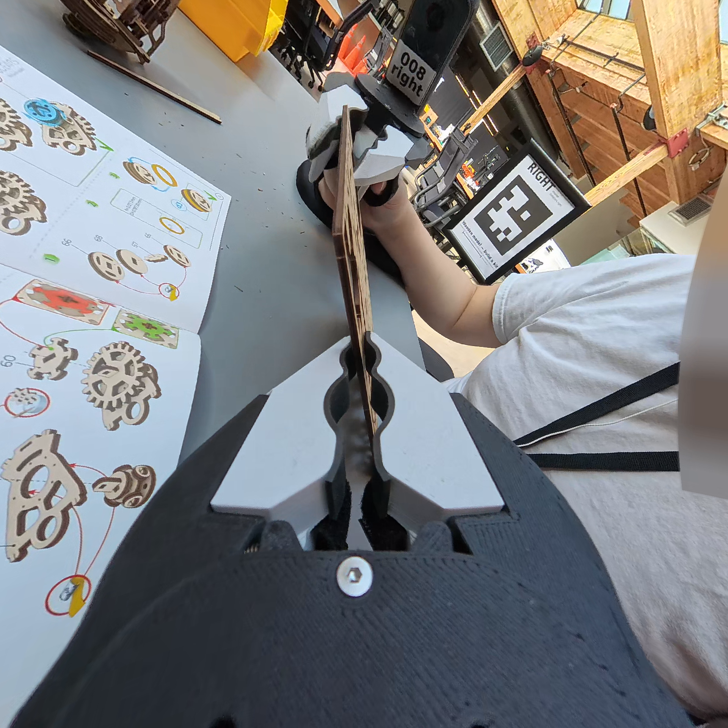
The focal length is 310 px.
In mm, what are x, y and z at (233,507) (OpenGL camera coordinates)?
(-28, -30, -65)

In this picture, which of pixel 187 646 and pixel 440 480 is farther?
pixel 440 480

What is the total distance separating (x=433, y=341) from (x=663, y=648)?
2.26 metres

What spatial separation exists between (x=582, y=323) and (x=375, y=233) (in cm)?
26.5

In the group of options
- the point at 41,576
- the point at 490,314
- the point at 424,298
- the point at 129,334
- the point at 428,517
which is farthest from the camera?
the point at 424,298

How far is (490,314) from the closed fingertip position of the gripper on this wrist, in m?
0.34

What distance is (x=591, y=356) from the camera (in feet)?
1.00

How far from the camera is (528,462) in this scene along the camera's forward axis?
74 mm

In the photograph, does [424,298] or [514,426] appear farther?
[424,298]

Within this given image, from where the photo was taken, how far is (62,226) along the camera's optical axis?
147 mm

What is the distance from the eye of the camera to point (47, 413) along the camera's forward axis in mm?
102

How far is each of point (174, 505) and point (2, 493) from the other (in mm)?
71

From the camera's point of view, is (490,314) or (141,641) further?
(490,314)

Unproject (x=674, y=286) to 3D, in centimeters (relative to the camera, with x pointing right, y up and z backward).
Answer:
(29.9, 7.5, -29.4)

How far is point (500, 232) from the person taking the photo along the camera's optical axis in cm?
87.9

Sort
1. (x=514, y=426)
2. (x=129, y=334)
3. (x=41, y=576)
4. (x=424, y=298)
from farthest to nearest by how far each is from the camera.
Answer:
(x=424, y=298) → (x=514, y=426) → (x=129, y=334) → (x=41, y=576)

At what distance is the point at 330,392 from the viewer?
0.317ft

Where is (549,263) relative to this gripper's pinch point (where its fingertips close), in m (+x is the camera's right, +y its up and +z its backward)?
(2.083, 1.111, -3.275)

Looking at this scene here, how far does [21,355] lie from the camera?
10.4 centimetres

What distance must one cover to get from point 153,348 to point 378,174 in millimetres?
180

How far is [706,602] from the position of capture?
19.9 cm

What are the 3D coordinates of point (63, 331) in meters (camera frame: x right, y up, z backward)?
(-0.114, 0.012, -0.116)

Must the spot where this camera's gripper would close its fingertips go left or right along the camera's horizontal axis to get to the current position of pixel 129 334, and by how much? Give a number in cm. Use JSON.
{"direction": "left", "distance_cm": 10.2}

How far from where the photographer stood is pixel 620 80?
4347 millimetres

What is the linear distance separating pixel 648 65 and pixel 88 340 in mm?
5625

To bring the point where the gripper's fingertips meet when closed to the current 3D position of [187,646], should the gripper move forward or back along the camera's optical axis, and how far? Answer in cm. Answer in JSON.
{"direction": "back", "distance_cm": 11.0}

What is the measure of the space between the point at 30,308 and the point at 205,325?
0.243ft
